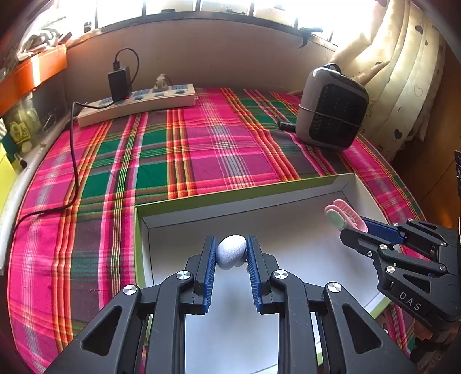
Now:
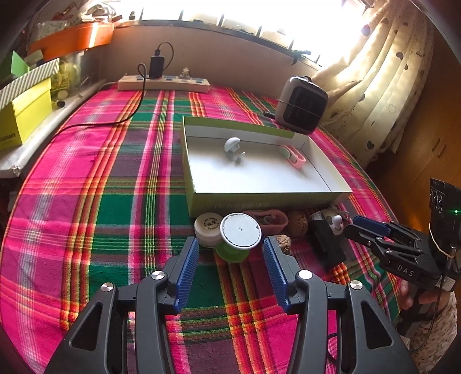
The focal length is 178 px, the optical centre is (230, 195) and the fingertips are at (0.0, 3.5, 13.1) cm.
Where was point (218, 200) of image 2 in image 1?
out of view
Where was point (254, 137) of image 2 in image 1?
[276, 199]
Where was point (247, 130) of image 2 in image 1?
[262, 195]
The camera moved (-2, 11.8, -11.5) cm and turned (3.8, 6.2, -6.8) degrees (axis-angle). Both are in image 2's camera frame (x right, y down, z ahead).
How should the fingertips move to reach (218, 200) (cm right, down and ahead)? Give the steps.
Same point in image 1: out of view, so can't triangulate
Depth ≈ 15.8 cm
Right of the camera = (x − centre x) × depth / focal length = (218 − 230) × 15.8 / 178 = -1.1 cm
Down from the camera = (y − centre y) × depth / focal length = (200 − 195) × 15.8 / 178 = 0.4 cm
Offset = (right, down, depth) − fingertips = (-1.1, 0.4, 15.8) − (0.0, 3.5, 13.1) = (-1.1, -3.1, 2.7) cm
Between the fingers? no
